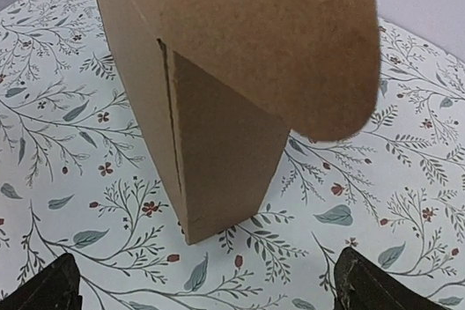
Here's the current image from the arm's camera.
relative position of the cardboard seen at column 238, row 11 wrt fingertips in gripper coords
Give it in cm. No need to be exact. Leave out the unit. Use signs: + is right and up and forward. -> [1, 8, -1]
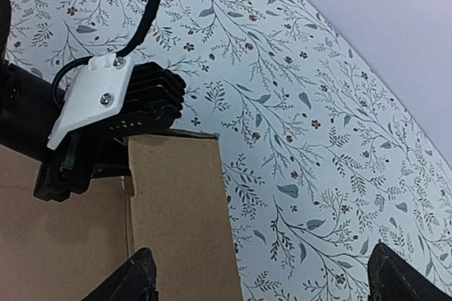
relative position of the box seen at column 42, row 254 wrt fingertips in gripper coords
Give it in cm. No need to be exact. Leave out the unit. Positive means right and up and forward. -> [-23, -16, 9]
